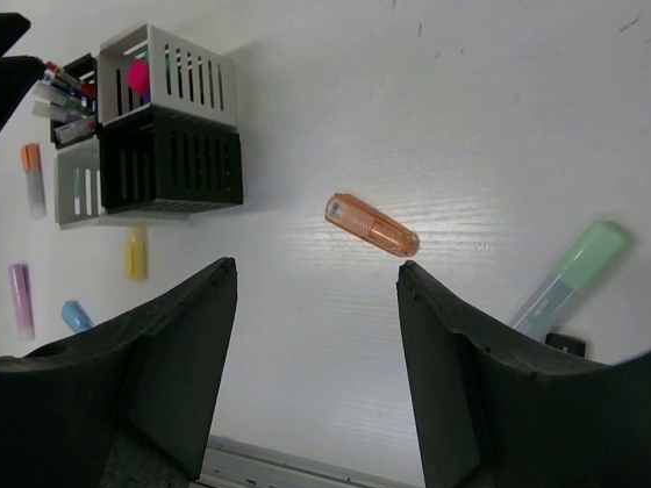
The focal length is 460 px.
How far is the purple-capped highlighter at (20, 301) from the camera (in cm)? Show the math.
Real span ≈ 11.7 cm
Endpoints: (17, 263), (25, 340)
Span in pixels = √((25 − 17)² + (340 − 263)²) = 77 px
Distance from the camera = focal length × real span / span in pixels = 460 × 11.7 / 77 = 69.9 cm
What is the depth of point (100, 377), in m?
0.07
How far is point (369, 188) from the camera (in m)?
0.40
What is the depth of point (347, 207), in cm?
39.1
